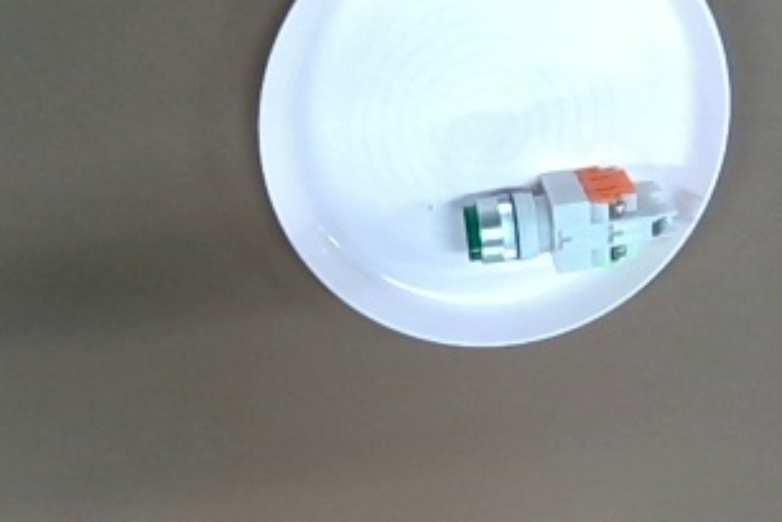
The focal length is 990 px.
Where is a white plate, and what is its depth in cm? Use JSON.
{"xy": [505, 34], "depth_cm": 38.0}
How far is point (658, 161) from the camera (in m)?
0.405
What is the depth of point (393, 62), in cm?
38.5
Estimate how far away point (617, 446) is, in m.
0.482
